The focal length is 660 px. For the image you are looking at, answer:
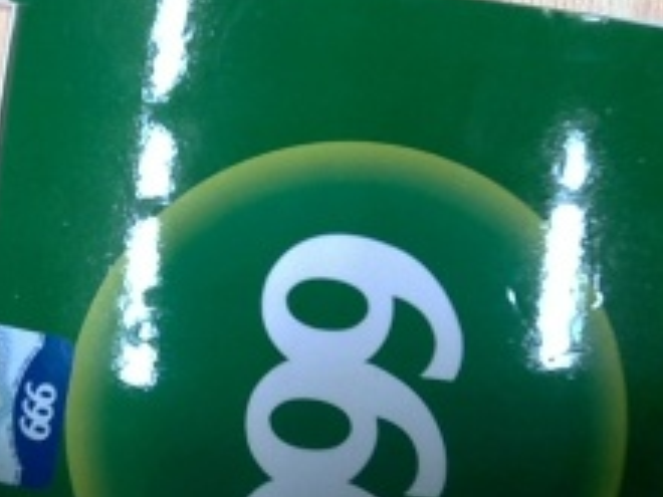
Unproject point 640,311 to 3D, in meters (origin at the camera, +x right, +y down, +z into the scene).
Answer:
(0.030, 0.006, 0.068)

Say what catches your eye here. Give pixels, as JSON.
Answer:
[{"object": "green box", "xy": [360, 296]}]

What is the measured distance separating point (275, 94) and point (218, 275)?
0.019 meters

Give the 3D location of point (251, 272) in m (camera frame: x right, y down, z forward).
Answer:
(-0.008, 0.002, 0.065)

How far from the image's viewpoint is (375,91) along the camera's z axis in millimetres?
65

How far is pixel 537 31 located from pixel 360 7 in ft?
0.056

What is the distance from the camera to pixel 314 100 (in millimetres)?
65

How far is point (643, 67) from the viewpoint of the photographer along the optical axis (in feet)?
0.215

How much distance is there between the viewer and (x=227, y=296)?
0.215 ft

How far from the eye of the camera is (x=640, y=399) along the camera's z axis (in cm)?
6.9

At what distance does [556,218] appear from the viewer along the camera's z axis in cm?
6.7

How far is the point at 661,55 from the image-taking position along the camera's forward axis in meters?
0.065

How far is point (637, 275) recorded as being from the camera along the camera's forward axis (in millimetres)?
68
